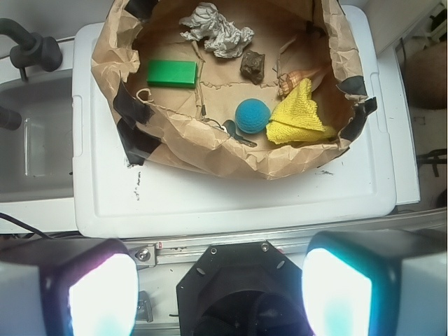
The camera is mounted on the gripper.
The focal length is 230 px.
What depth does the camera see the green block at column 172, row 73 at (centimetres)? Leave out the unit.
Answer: 29.4
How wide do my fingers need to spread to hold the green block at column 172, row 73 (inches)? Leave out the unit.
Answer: 1.3
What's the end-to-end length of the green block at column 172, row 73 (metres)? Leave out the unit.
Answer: 0.065
